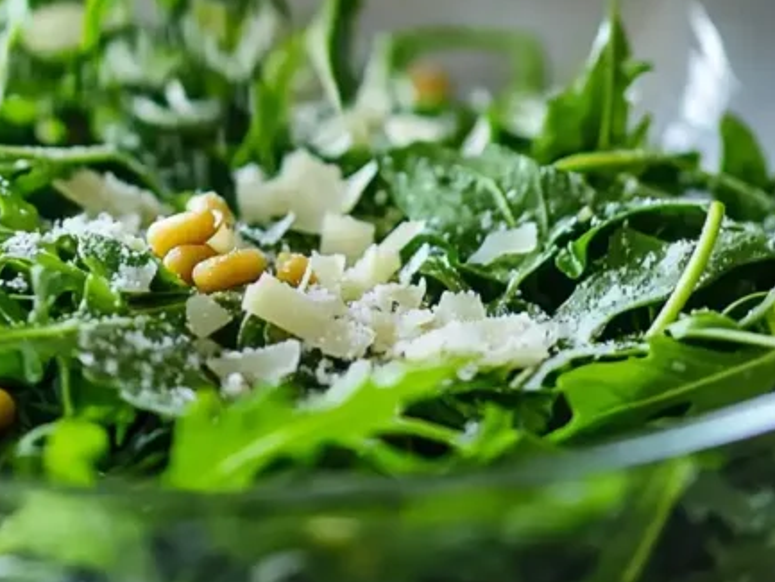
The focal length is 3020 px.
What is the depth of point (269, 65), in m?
0.623
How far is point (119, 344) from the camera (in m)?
0.464
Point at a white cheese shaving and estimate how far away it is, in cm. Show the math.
Position in the image: (484, 342)
Edge pixels: (398, 348), (552, 339)
Size in the image = √((552 − 398)² + (348 − 339)²) = 154 px
Physical size ≈ 2.4 cm
Depth = focal length × physical size ÷ size in the image = 3020 × 2.4 ÷ 154 = 47.1 cm
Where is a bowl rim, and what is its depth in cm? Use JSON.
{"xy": [539, 468], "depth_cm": 40.1}
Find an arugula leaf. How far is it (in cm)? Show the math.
Position in the image: (289, 427)
Edge pixels: (169, 464), (453, 371)
Size in the image = √((453 − 169)² + (464 − 371)²) = 299 px
Physical size ≈ 4.2 cm
Depth = focal length × physical size ÷ size in the image = 3020 × 4.2 ÷ 299 = 42.4 cm
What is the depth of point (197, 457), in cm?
42.7
